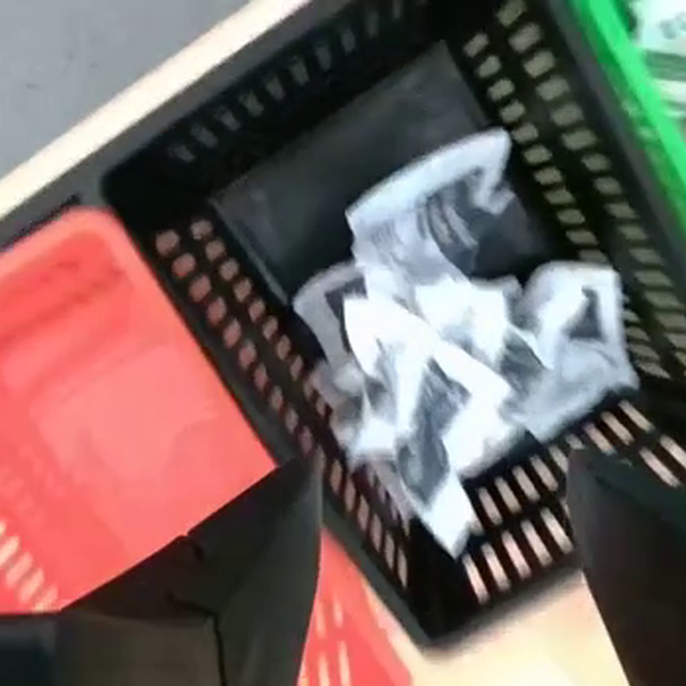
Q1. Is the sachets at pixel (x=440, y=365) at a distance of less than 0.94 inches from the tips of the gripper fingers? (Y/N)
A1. N.

